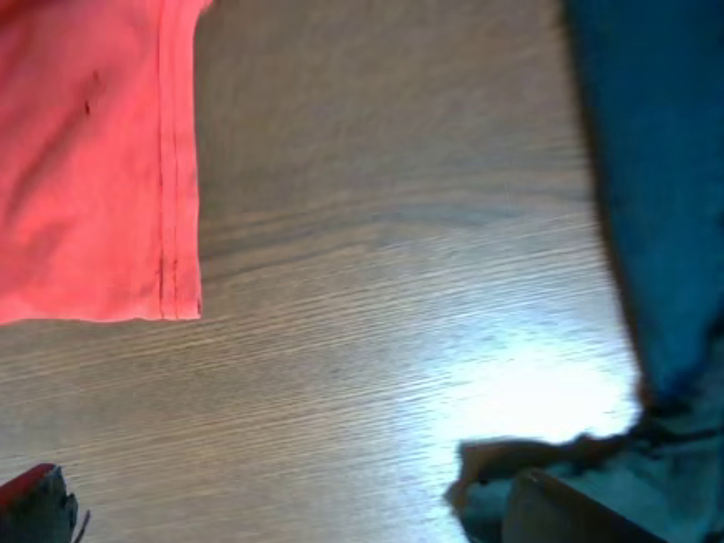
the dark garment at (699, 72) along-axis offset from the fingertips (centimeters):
15.5
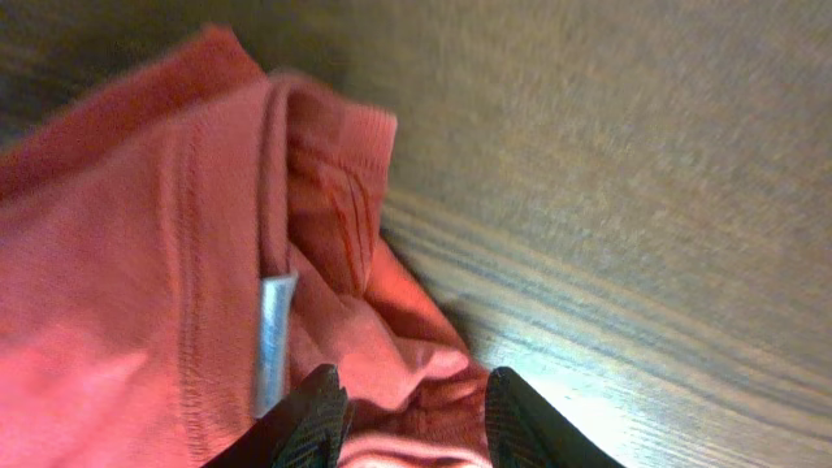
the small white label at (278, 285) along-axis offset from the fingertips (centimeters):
3.6
